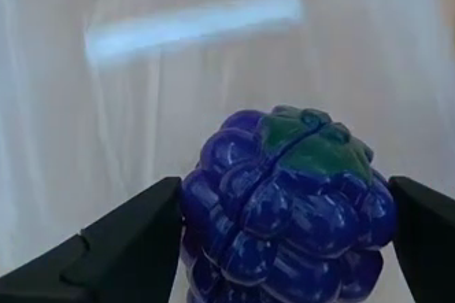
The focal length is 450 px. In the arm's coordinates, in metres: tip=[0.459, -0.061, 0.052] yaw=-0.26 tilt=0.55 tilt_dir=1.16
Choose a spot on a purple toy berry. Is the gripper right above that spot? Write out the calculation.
Purple toy berry: at (278, 236)
Spot straight below the gripper: (289, 200)
Offset right in the image ≈ -0.006 m
Offset up in the image ≈ -0.007 m
Image right, in the arm's axes = (cos(yaw), sin(yaw)) = (cos(-0.26), sin(-0.26)) = (0.966, -0.257)
Image up, in the arm's axes = (-sin(yaw), cos(yaw)) = (0.257, 0.966)
Move = offset right × image right + offset up × image up = -0.006 × (0.966, -0.257) + (-0.007) × (0.257, 0.966) = (-0.008, -0.005) m
Goal = tip + move = (0.459, -0.061) + (-0.008, -0.005) = (0.451, -0.066) m
Length of the move = √((-0.008)² + (-0.005)²) = 0.009 m
Lined up (within 0.02 m)? 0.009 < 0.02, so yes
